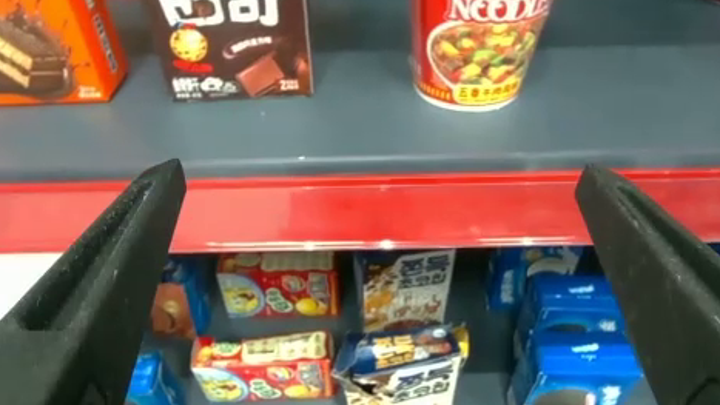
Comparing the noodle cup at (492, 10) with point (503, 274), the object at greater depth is point (503, 274).
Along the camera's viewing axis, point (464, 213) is 26.4 centimetres out.
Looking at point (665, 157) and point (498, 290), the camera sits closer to point (665, 157).
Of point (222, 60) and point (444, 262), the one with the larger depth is point (444, 262).
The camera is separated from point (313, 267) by 62.8 centimetres.
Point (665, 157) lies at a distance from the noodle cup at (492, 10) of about 12.2 centimetres.
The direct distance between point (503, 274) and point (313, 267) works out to 24.7 centimetres.
